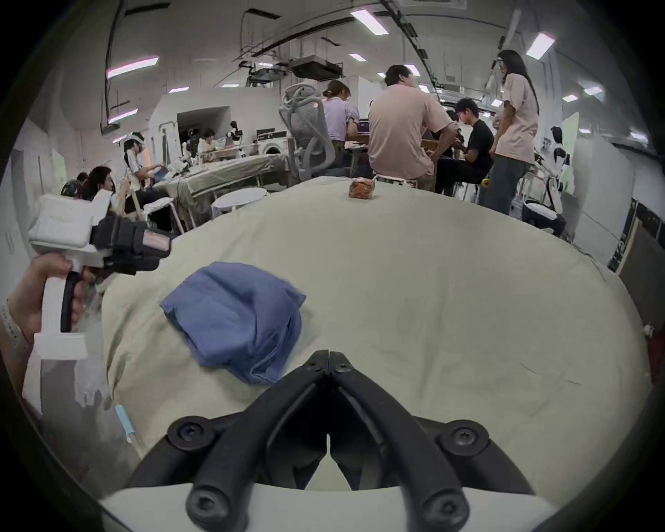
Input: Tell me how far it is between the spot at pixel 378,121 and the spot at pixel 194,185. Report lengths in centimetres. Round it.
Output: 137 cm.
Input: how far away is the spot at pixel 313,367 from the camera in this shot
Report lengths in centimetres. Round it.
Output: 9 cm.
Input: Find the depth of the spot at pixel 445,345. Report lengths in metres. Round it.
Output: 0.23 m.
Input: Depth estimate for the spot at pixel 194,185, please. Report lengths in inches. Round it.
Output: 46 in.
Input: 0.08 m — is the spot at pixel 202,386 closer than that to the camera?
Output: No.
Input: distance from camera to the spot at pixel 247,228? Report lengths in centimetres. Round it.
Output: 54 cm.
